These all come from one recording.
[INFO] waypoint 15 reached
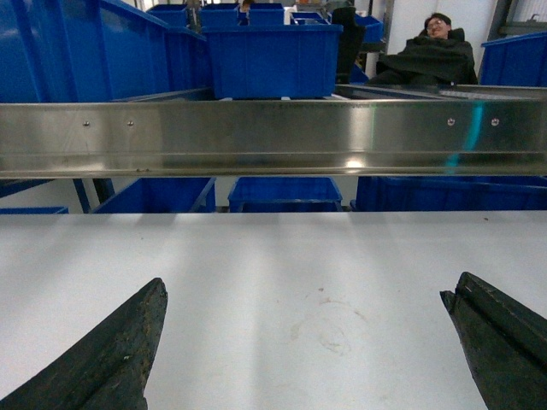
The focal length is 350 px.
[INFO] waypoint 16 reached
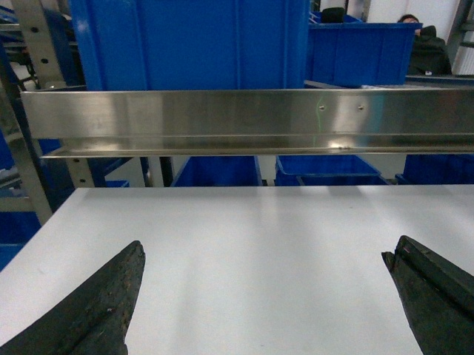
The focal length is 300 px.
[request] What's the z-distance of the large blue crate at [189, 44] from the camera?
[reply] 41 cm.
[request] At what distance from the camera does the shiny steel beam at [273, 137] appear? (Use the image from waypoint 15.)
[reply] I'd say 45 cm.
